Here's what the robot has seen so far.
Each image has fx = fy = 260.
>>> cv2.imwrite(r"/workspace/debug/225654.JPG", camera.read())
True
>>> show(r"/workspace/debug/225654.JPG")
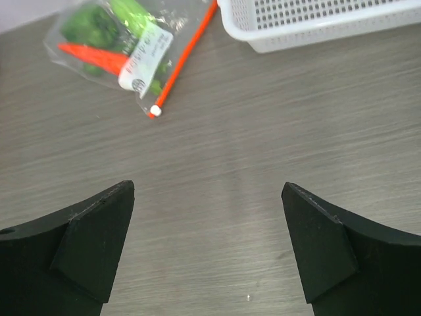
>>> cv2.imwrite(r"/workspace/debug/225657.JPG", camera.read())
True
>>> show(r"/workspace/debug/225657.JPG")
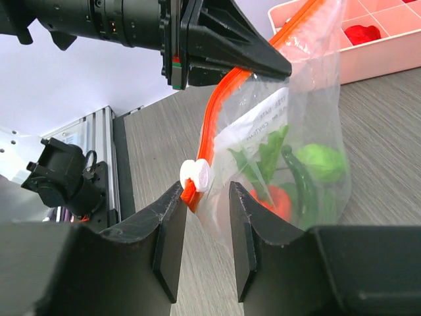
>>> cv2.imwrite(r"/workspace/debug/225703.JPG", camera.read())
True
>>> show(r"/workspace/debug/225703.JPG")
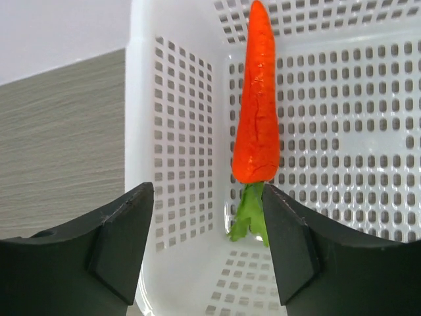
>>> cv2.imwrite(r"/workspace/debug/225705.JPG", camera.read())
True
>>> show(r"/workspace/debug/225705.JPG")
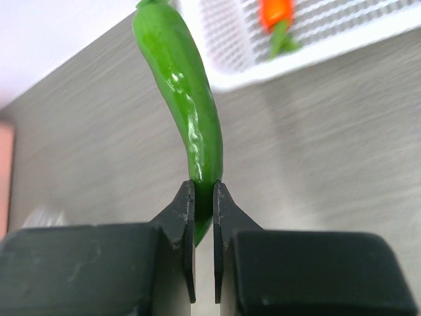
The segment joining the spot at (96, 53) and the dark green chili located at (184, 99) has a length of 0.43 m.
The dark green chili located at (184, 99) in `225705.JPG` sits 0.14 m from the camera.
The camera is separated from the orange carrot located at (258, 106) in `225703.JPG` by 0.21 m.
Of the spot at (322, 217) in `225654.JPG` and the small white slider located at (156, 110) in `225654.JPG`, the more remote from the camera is the small white slider located at (156, 110) in `225654.JPG`.
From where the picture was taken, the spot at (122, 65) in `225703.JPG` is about 0.30 m away.
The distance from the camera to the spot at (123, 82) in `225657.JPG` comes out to 0.67 m.
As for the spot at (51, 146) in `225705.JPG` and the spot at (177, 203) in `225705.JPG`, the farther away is the spot at (51, 146) in `225705.JPG`.
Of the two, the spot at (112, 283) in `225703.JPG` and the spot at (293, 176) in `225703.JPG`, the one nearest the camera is the spot at (112, 283) in `225703.JPG`.
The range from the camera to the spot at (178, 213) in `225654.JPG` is 0.42 m.
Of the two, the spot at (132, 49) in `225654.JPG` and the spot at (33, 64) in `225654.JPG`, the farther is the spot at (33, 64) in `225654.JPG`.
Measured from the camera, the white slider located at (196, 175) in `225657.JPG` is 0.15 m away.
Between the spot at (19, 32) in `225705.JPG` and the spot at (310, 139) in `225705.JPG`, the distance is 0.50 m.
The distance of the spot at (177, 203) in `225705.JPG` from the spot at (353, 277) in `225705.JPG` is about 0.08 m.
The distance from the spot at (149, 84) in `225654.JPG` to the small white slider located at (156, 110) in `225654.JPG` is 0.04 m.
